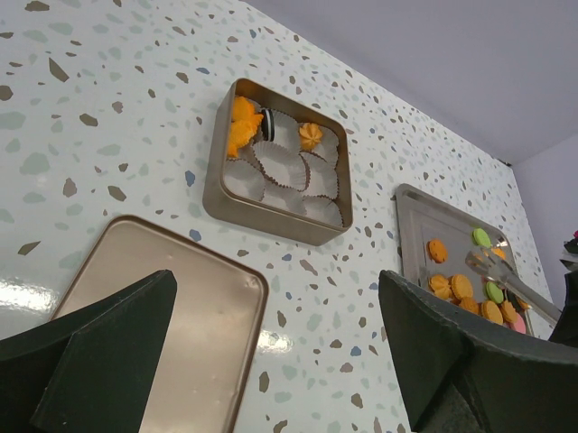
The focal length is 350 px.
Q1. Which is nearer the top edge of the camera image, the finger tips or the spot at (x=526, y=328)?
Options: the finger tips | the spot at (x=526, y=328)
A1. the finger tips

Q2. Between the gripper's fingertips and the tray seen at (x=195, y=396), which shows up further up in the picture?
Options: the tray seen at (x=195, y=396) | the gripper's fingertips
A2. the gripper's fingertips

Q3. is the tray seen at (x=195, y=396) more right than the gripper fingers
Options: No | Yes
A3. No

